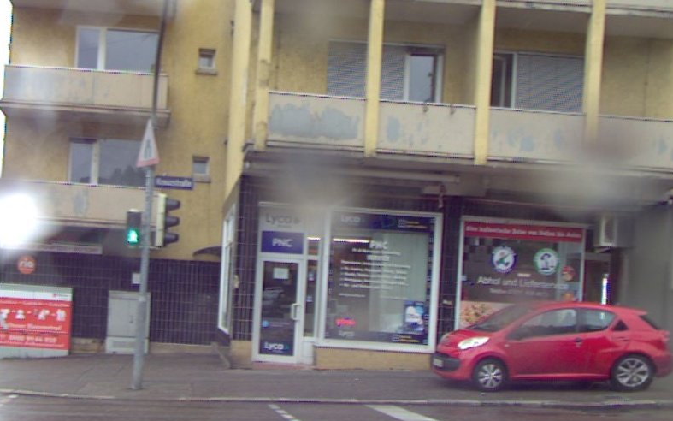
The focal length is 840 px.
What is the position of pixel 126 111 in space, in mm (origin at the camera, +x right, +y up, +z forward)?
(-5461, 2499, 21558)

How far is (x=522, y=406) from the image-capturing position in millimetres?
14236

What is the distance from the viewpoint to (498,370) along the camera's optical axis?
49.0 ft

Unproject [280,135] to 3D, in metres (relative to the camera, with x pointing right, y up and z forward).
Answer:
(-1.08, 1.33, 15.89)

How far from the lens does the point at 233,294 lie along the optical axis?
1701cm

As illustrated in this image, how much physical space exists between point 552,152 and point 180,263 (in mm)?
10209

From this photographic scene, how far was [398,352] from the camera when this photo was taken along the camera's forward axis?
1768 cm

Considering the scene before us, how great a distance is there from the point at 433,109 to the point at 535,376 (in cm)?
502

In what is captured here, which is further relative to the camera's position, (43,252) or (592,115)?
(43,252)

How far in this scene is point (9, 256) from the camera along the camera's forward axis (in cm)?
2172

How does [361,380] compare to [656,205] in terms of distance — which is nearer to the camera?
[361,380]

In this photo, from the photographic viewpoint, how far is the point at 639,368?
1538 cm

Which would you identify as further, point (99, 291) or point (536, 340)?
point (99, 291)

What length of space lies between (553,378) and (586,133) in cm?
448

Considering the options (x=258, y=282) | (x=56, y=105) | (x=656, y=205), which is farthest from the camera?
(x=56, y=105)

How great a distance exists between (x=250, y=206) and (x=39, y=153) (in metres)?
8.10

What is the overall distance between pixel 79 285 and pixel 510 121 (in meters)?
11.8

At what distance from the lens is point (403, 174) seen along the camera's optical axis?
17.3 m

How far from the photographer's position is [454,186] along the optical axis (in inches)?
706

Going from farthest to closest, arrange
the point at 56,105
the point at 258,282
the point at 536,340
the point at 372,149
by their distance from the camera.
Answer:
the point at 56,105, the point at 258,282, the point at 372,149, the point at 536,340

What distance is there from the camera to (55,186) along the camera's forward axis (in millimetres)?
21001

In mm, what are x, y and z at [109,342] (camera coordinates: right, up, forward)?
(-6030, -3367, 21726)

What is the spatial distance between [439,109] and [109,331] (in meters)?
10.6
